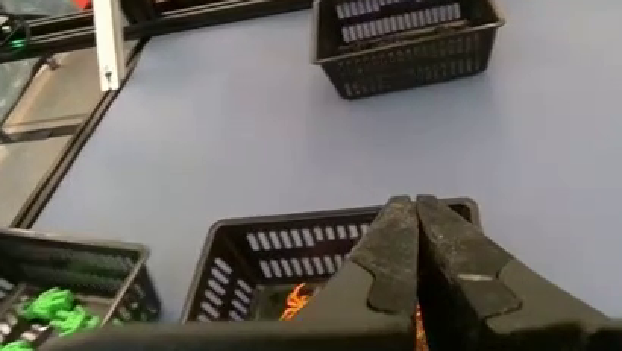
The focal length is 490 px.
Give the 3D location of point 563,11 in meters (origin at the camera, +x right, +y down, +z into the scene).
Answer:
(0.239, -0.154, 0.432)

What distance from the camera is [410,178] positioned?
0.352 meters

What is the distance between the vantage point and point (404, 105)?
407 mm

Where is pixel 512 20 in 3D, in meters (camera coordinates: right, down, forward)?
(0.193, -0.148, 0.446)

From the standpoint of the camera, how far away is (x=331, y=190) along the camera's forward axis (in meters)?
0.366

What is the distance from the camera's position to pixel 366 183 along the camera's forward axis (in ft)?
1.183

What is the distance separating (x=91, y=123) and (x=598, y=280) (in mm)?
477

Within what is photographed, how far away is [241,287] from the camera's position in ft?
1.008

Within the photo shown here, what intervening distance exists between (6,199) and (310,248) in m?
1.889

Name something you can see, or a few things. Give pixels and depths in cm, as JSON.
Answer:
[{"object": "orange tray", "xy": [243, 269], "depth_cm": 31.1}]

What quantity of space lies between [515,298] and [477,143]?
31.0cm

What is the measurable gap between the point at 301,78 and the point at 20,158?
1.900m

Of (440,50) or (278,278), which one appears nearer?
(278,278)

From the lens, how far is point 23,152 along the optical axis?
2.044 m

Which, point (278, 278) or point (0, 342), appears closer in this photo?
point (278, 278)

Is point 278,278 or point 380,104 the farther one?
point 380,104

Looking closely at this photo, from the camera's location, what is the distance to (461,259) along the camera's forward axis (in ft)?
0.242

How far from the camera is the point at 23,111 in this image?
7.533 feet
